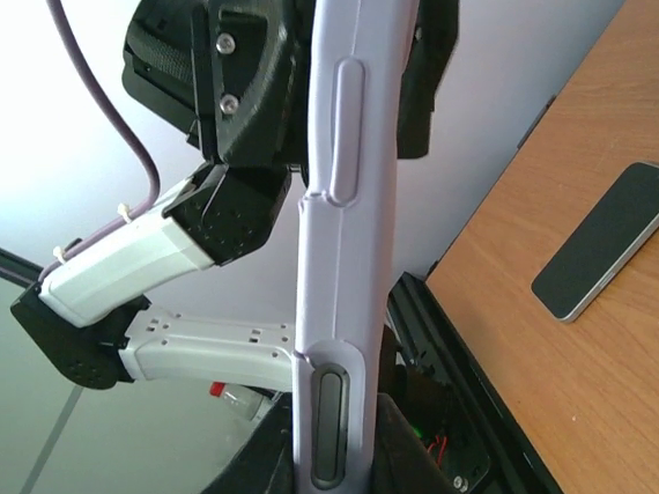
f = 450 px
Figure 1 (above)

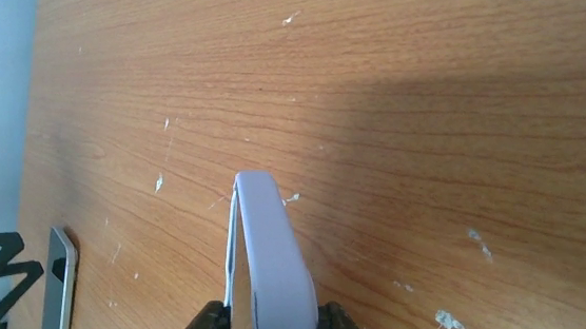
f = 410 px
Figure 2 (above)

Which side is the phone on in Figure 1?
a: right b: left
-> a
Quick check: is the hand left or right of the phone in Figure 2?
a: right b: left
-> a
